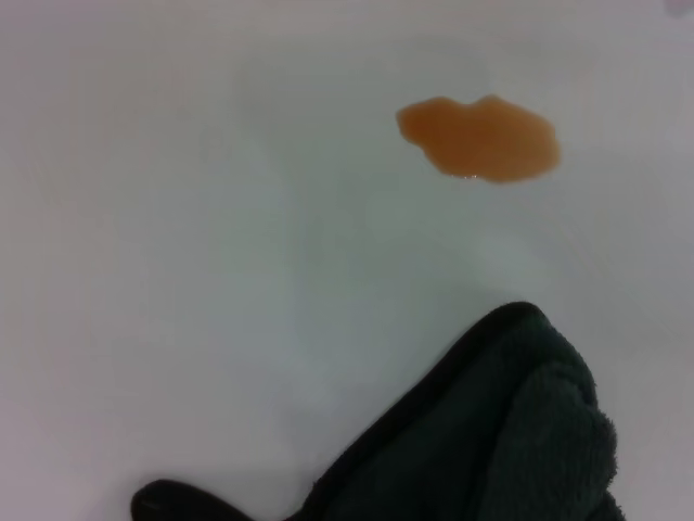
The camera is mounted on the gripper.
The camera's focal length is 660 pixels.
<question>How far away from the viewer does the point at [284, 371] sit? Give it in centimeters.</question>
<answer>Maybe 22.4 cm.</answer>
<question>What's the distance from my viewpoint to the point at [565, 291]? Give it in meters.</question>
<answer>Looks like 0.234 m.</answer>
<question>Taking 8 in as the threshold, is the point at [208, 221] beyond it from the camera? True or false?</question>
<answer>True.</answer>
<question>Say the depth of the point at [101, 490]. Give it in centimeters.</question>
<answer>Depth: 21.0 cm.</answer>
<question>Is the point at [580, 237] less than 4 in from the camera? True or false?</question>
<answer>False.</answer>
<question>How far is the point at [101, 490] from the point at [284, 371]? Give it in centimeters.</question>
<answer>Close to 6.8 cm.</answer>
